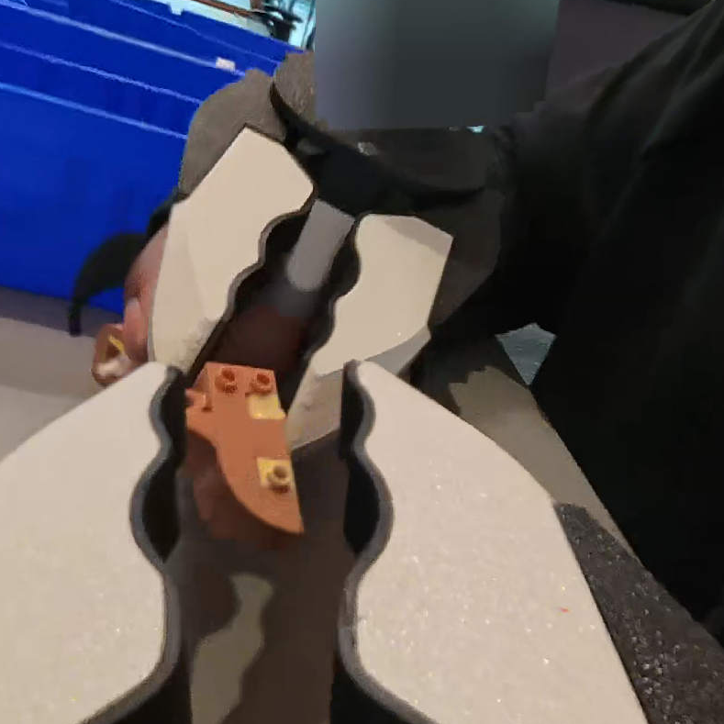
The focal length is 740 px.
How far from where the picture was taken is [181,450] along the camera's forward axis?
11.7 cm

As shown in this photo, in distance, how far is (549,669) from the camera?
0.238 feet

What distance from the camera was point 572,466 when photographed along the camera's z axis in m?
0.417

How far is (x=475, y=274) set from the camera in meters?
0.217

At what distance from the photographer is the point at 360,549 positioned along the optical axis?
104 millimetres

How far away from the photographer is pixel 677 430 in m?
0.360

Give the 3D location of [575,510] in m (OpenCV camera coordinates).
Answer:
(0.026, 0.020, 0.096)

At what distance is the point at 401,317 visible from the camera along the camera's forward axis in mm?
193

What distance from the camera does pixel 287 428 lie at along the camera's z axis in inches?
6.38

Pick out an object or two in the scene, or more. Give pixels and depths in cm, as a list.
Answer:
- assembly [244,459]: 14.3 cm
